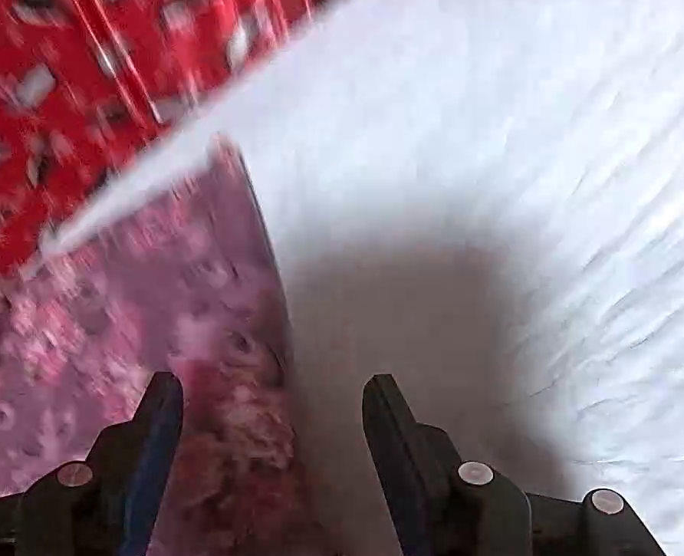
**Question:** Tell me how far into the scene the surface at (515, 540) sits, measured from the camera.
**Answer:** 62 mm.

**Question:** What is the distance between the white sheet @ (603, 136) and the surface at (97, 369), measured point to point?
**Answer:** 223 mm.

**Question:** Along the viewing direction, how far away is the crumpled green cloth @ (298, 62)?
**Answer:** I can't see the crumpled green cloth here.

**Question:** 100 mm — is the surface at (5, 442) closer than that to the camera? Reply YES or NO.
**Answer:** NO.

